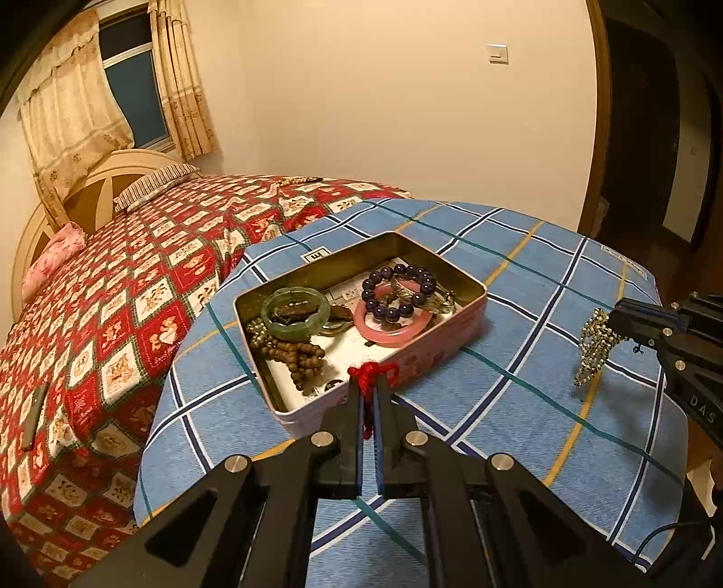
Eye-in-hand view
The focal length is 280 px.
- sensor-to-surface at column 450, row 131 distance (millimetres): 1078
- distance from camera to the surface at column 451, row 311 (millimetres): 254
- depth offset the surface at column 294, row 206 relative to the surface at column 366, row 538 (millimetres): 388
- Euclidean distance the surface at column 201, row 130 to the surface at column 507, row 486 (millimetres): 2398
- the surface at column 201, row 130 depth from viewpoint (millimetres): 1501
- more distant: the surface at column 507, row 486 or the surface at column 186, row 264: surface at column 186, row 264
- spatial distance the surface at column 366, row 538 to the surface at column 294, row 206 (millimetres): 543
